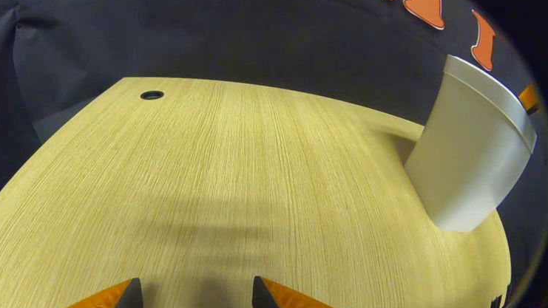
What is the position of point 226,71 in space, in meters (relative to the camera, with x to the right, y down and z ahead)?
(-0.095, -0.218, 0.509)

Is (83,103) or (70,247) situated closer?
(70,247)

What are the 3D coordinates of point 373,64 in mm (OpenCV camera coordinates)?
(270, -255, 526)

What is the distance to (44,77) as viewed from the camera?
0.361m

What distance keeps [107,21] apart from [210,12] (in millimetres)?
226

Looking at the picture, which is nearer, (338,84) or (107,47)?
(107,47)

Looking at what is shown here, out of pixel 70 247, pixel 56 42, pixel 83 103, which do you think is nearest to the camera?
pixel 70 247

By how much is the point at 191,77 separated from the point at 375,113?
18.79 inches

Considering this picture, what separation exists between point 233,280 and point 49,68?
653mm

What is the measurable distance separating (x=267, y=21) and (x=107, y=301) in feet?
1.793

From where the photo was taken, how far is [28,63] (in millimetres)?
311

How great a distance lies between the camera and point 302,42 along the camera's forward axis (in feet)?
1.567

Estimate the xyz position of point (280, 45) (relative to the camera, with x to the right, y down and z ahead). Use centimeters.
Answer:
(3.4, -27.1, 47.9)

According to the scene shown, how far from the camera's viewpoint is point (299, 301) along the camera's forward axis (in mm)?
103

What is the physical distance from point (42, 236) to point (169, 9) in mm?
503

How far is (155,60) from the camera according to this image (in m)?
0.453

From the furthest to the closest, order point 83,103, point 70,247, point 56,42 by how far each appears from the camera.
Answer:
point 83,103
point 56,42
point 70,247

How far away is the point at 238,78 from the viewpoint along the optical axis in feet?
1.729

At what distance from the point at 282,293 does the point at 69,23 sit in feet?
2.138

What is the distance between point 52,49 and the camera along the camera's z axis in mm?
327

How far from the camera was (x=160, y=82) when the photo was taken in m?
0.460

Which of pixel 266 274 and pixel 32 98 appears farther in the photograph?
pixel 32 98

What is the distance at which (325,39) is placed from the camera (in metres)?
0.475
